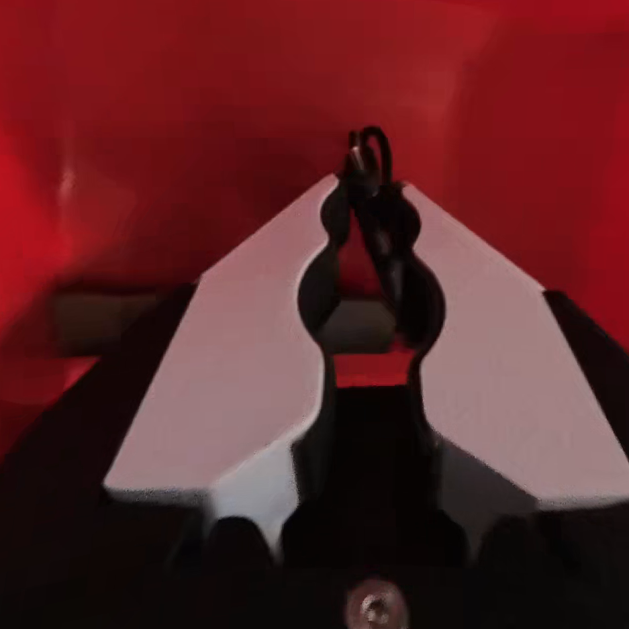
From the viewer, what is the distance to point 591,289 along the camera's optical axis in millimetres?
204

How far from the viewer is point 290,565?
23.1cm

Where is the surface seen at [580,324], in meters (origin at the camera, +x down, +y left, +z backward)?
(0.001, -0.044, -0.085)

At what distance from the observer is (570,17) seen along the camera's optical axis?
0.144 m

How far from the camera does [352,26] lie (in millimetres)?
149

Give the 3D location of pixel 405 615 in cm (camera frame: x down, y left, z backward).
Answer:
(2.7, -0.9, -5.4)

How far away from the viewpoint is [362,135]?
0.155m

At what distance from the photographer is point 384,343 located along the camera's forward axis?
191 millimetres

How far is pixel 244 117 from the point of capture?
0.517 feet

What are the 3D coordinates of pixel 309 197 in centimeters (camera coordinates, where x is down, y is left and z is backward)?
(-2.7, 0.0, -11.9)

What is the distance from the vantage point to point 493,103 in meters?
0.167

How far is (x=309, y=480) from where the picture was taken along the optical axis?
0.077 meters
